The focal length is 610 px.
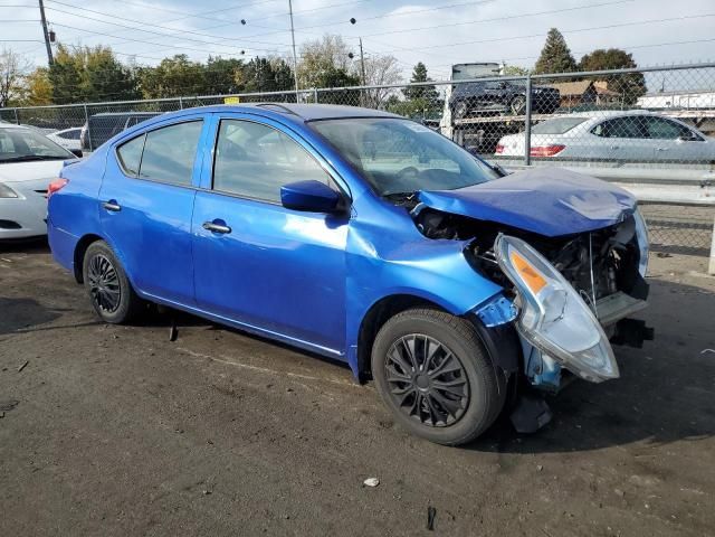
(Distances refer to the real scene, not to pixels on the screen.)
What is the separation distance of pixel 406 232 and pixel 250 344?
75.8 inches

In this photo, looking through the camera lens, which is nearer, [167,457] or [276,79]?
[167,457]

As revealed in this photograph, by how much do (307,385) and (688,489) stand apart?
85.2 inches

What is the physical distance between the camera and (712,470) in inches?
115

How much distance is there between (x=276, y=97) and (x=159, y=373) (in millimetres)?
9716

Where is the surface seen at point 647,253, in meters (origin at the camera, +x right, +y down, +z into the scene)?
(1.80, -0.09, 3.79)

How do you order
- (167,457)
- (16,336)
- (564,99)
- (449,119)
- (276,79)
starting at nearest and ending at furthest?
(167,457) < (16,336) < (449,119) < (564,99) < (276,79)

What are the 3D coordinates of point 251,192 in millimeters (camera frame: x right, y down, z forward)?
(-665, -475, 3854)

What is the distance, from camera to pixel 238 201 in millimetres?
3855

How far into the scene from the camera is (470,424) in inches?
119

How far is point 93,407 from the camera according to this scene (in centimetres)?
367

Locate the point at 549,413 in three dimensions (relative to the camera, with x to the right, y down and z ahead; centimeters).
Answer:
(99, 75, 315)

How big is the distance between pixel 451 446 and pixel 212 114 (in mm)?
2671

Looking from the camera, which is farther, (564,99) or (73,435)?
(564,99)

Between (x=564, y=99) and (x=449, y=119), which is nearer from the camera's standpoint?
(x=449, y=119)

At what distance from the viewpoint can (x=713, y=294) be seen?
18.5 feet

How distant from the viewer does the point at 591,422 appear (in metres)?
3.39

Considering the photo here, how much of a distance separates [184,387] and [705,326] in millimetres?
3990

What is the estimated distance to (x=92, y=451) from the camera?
3.18m

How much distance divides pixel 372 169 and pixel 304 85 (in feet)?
196

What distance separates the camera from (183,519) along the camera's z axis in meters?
2.64

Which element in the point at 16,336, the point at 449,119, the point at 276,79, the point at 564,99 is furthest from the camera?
the point at 276,79

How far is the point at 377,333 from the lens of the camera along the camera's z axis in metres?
3.39
